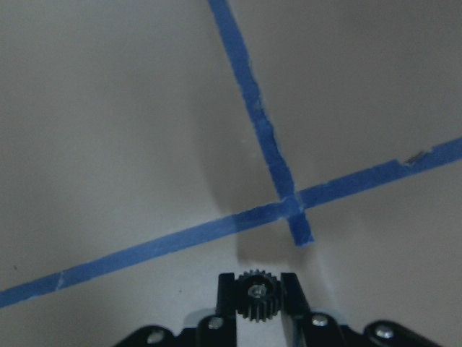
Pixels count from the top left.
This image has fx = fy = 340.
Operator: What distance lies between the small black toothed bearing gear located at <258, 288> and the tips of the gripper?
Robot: Close to 0.9 centimeters.
